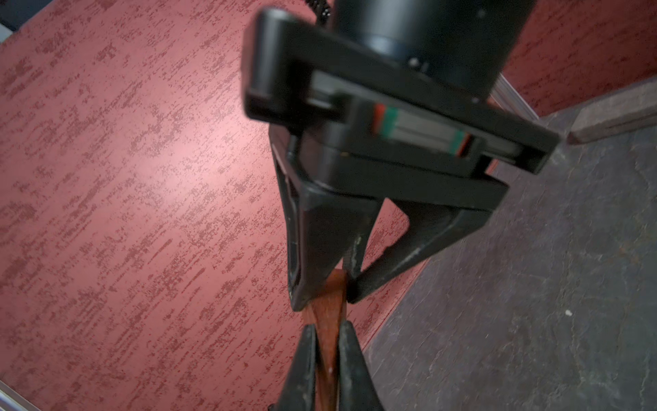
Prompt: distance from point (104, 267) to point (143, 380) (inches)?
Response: The Euclidean distance from point (104, 267) to point (143, 380) measures 9.1 inches.

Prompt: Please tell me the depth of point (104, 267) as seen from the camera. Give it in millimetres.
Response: Measured from the camera, point (104, 267) is 466 millimetres away.

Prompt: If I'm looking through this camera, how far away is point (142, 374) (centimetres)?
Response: Relative to the camera, point (142, 374) sits at a depth of 47.2 centimetres.

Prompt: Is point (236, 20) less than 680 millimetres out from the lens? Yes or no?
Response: Yes

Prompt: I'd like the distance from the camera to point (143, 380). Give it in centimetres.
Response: The estimated depth of point (143, 380) from the camera is 47.2 centimetres.

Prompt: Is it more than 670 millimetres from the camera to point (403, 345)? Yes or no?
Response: No

